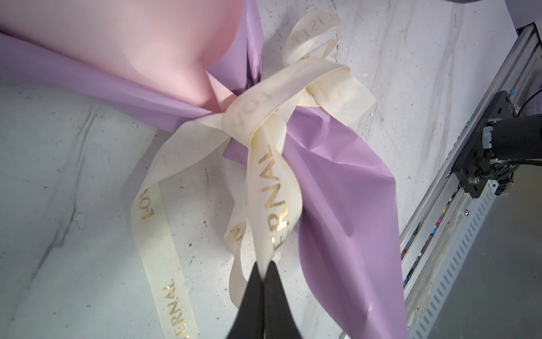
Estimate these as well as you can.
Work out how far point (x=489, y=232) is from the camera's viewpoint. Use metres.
I'd estimate 0.336 metres.

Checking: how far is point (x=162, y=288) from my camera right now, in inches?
Somewhere near 6.3 inches.

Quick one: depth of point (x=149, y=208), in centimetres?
Its depth is about 15.7 centimetres.

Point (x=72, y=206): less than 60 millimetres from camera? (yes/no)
no

